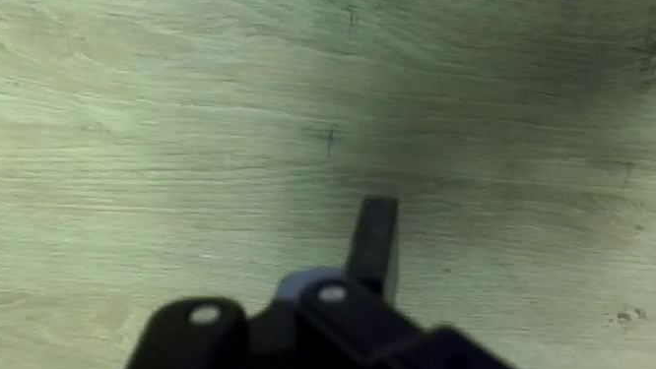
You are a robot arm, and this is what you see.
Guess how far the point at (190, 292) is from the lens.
I'd say 40.7cm.

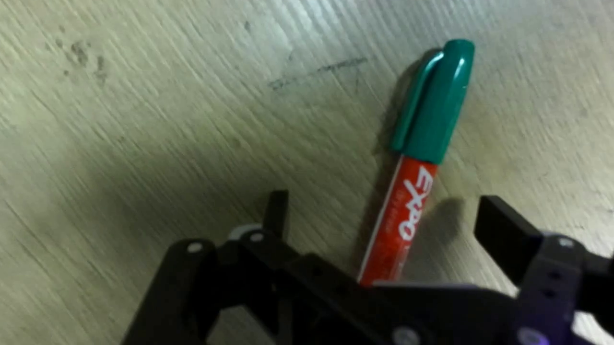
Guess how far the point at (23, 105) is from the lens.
I'd say 14.7cm.

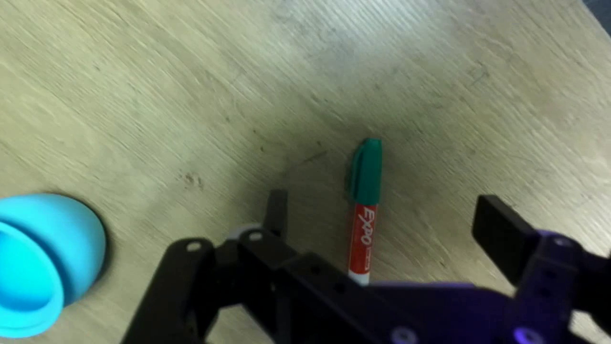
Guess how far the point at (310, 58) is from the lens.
I'd say 25.5cm.

